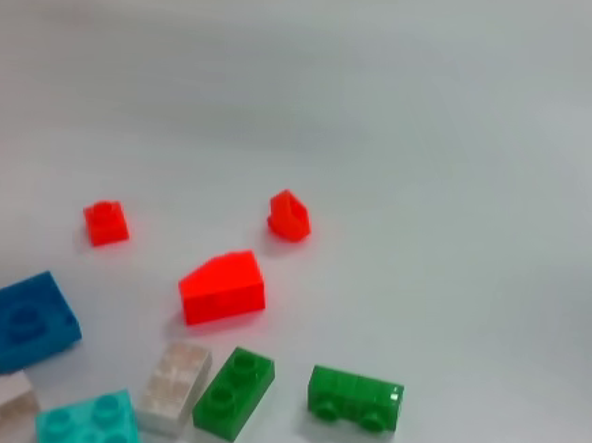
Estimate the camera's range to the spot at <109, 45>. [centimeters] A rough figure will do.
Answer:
46 cm
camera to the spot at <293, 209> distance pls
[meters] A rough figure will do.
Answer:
0.35 m
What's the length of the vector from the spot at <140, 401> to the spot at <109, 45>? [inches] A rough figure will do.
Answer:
10 in
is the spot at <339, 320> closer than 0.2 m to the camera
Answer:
Nope
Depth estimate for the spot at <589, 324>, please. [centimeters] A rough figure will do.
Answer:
31 cm
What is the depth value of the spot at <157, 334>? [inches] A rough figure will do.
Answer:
12 in
